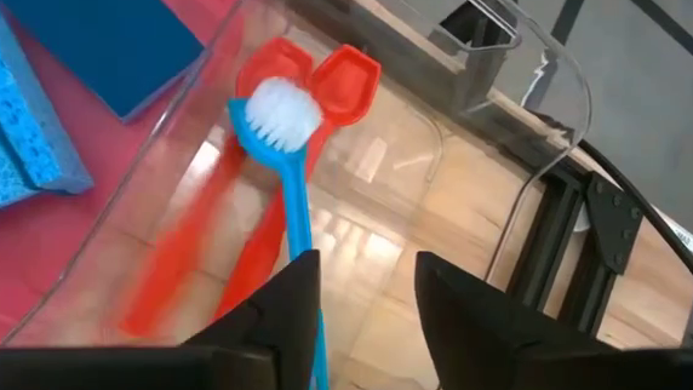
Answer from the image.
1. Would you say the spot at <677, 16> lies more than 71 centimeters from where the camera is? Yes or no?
yes
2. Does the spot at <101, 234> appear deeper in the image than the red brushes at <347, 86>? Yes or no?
no
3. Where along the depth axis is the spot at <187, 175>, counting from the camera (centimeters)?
Roughly 23.0 centimeters from the viewpoint.
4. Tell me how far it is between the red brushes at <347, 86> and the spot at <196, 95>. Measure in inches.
Roughly 3.6 inches in a straight line.
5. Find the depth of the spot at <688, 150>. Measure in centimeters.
166.5 centimeters or so.
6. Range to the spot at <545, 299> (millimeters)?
290 millimeters.
